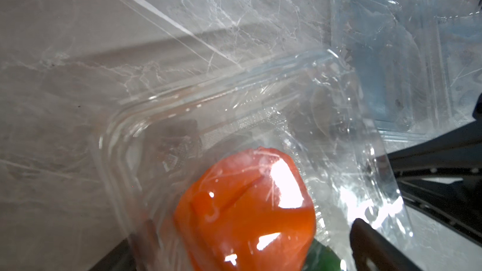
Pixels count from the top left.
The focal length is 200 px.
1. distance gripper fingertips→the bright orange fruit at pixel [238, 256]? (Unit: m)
Around 0.013 m.
